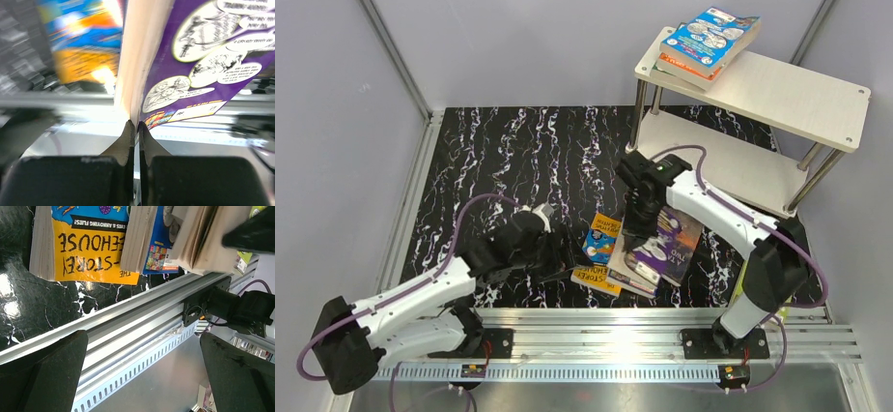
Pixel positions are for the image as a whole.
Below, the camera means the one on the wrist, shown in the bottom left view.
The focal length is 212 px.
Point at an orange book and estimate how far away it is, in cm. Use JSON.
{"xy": [89, 248], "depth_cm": 21.0}
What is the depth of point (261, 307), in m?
0.403
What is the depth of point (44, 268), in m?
0.181
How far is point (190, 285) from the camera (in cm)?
43.8
